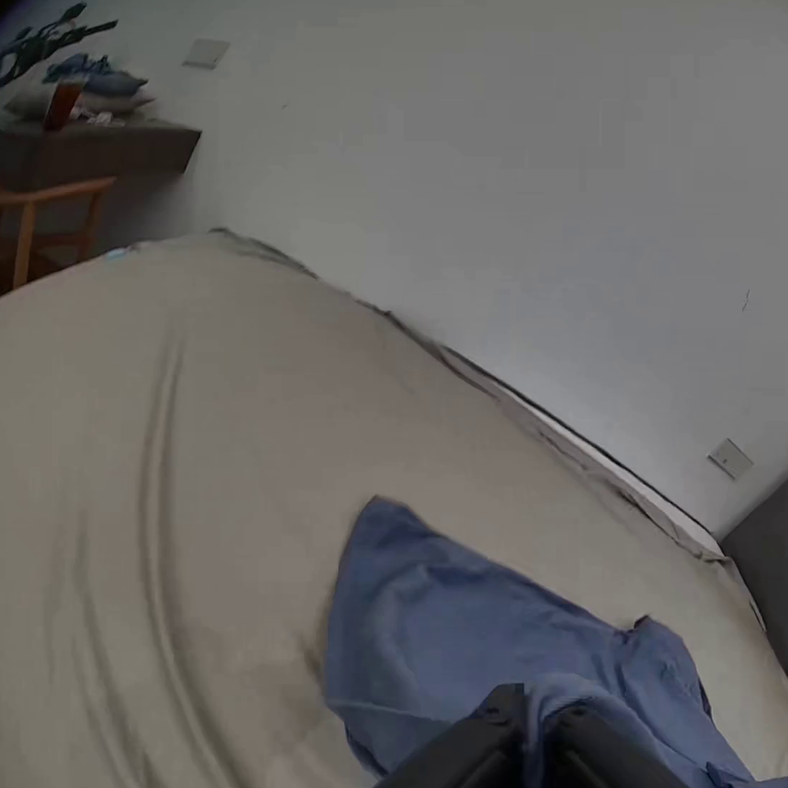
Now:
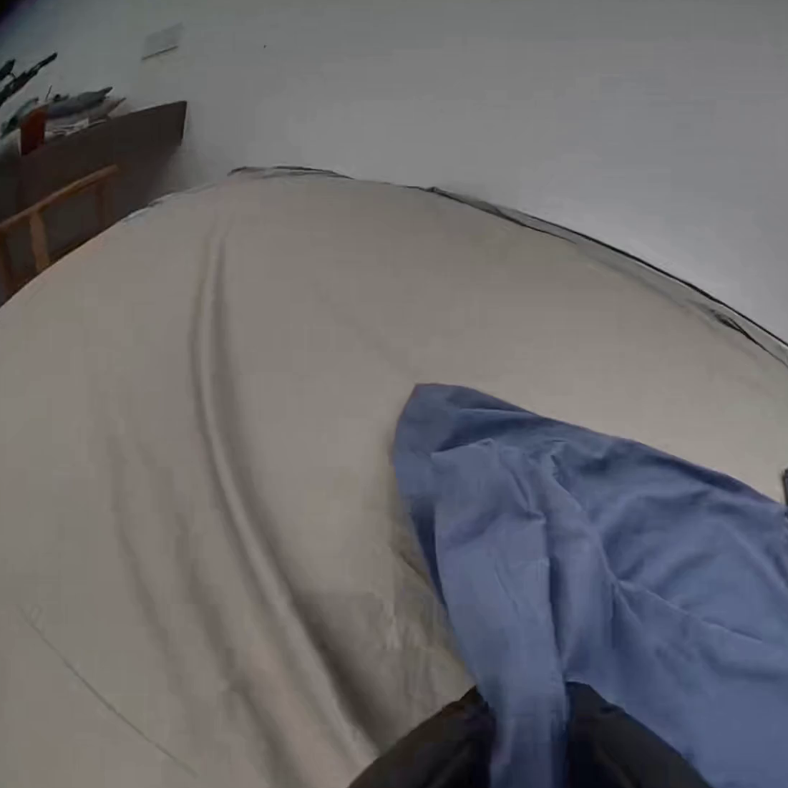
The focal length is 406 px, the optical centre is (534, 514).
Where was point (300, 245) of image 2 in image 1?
[250, 374]
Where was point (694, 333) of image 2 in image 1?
[589, 515]
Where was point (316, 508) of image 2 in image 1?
[246, 707]
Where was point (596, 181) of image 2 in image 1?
[538, 340]
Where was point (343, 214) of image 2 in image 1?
[297, 333]
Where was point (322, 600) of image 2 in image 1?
[254, 785]
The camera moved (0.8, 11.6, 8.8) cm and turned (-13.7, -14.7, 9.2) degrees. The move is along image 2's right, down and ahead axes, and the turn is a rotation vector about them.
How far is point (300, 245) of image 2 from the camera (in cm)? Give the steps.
In image 1: (250, 374)
Lens distortion: too large to triangulate
Depth by eye ≈ 43.7 cm
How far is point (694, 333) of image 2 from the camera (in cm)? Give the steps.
In image 1: (589, 515)
Lens distortion: too large to triangulate
Depth by eye ≈ 70.1 cm
